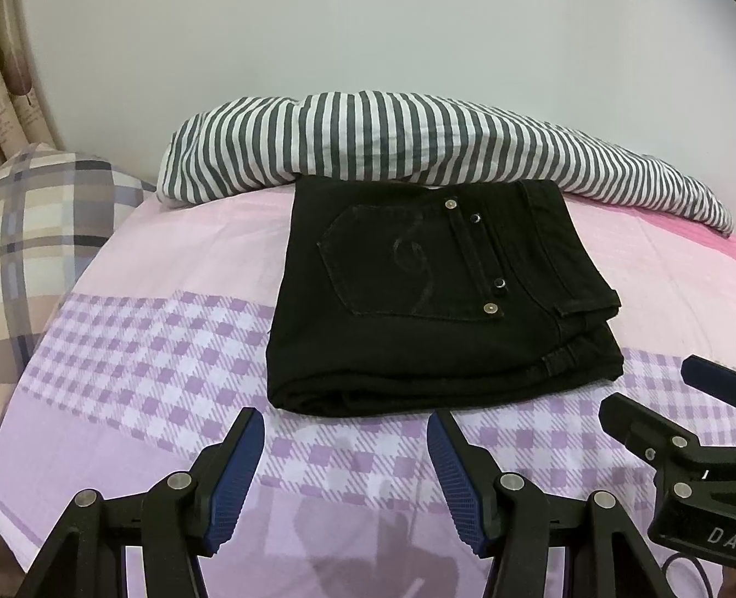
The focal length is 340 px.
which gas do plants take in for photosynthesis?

Carbon dioxide

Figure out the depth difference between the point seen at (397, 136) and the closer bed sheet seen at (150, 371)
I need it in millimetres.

The gap is 124 millimetres.

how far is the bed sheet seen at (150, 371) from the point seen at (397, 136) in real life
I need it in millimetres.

Around 328 millimetres.

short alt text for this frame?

Folded black jeans on a bed, gripper fingers in front

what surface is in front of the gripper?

It's a bed covered with a pink and purple sheet that has checked bands.

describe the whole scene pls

A folded pair of black jeans lies on a bed with a pink and lilac checked sheet. Behind it is a long black-and-white striped cushion or rolled cloth against a pale wall, with a plaid fabric item on the left. Black gripper fingers with blue pads reach in from the bottom, and part of another black gripper shows at the right.

